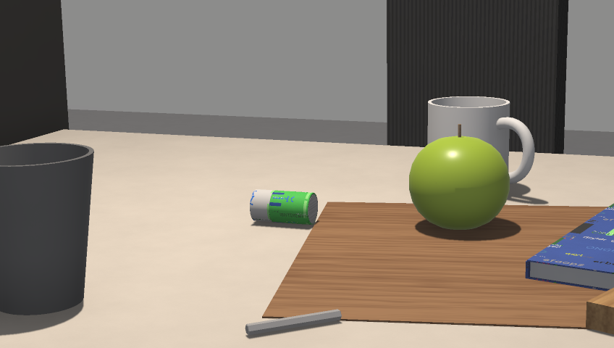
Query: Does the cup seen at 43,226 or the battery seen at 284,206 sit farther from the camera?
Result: Of the pair the cup seen at 43,226 and the battery seen at 284,206, the one farther out is the battery.
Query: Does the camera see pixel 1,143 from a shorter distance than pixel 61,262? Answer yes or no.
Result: no
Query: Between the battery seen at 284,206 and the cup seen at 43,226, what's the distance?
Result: The real-world distance between the battery seen at 284,206 and the cup seen at 43,226 is approximately 25.3 cm.
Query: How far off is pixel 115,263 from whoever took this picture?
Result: The distance from the camera to pixel 115,263 is 77.8 cm.
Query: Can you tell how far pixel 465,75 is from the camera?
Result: The camera is separated from pixel 465,75 by 227.3 cm.
